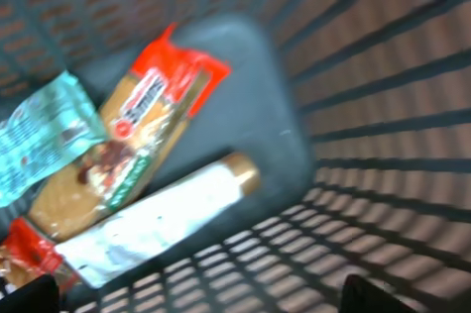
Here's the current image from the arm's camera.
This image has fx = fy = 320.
1. On the image's horizontal axis, does the teal packet at pixel (27,147) fall left or right of the snack pack at pixel (175,75)?
left
2. For the snack pack at pixel (175,75) to reach the teal packet at pixel (27,147), which vertical direction in the image does it need to move?
down
3. Can you tell me whether moving the gripper 40 centimeters forward would bring its fingertips beyond the snack pack at pixel (175,75)? Answer yes or no.
yes
